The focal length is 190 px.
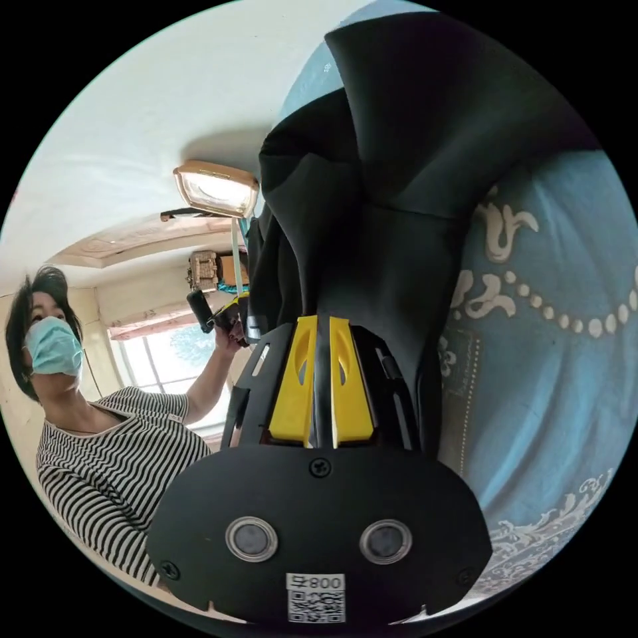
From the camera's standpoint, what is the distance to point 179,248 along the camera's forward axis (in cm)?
223.8

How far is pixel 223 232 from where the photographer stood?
7.934ft

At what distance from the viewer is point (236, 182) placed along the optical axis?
70.7cm

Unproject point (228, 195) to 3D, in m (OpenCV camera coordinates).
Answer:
(-0.590, -0.809, 0.914)

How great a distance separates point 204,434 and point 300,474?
250.04 inches

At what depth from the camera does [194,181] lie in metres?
0.687

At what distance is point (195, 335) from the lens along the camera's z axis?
3954mm

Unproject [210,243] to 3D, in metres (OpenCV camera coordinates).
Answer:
(-1.734, -1.252, 2.423)

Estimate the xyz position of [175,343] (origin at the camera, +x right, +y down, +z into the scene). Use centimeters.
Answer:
(-364.2, 46.9, 378.1)

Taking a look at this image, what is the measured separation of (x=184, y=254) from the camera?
8.643 ft

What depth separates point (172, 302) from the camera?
3491mm

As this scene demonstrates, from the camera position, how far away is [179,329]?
12.214 feet

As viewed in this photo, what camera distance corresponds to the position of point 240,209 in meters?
1.077
